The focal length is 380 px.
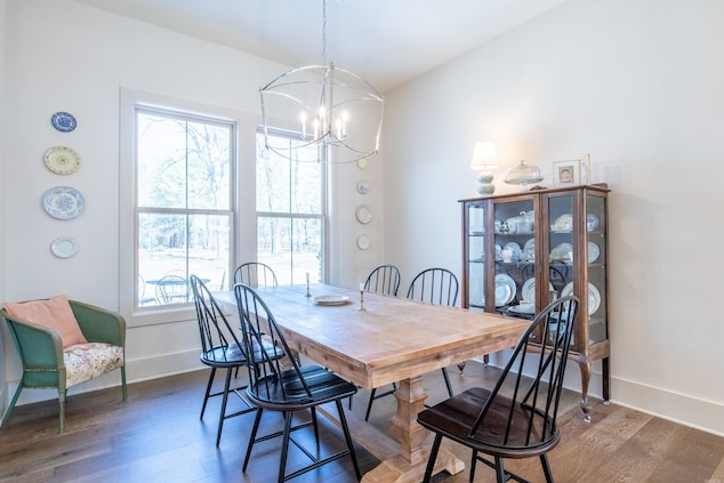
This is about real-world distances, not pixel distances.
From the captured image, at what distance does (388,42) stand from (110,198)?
2.81 meters

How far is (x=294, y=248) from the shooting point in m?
4.20

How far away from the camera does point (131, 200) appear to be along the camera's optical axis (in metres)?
3.24

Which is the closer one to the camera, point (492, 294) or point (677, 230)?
point (677, 230)

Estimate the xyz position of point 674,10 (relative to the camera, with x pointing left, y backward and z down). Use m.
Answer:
(-2.02, -2.46, -1.49)

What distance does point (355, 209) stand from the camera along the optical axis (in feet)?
15.1

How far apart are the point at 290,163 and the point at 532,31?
2.60 meters

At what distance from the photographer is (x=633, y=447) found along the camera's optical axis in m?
2.15

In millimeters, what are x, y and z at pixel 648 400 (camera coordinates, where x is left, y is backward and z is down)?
(-1938, -2592, 1076)

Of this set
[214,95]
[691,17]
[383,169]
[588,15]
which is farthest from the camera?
[383,169]

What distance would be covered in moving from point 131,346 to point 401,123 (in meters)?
3.59

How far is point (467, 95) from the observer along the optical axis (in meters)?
3.79

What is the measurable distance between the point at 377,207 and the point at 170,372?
286 cm

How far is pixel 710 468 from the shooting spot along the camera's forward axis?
1934mm

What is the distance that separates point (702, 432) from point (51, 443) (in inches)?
152

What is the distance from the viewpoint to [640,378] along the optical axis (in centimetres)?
265

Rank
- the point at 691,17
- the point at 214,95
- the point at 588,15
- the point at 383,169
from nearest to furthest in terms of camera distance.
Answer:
the point at 691,17 < the point at 588,15 < the point at 214,95 < the point at 383,169

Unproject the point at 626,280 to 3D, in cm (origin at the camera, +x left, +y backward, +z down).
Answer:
(-188, -272, 28)

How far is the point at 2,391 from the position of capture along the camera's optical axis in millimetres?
2586

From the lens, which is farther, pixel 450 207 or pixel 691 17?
pixel 450 207

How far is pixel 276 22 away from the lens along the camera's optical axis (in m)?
3.28

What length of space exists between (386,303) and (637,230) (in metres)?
1.83

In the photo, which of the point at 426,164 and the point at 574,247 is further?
the point at 426,164
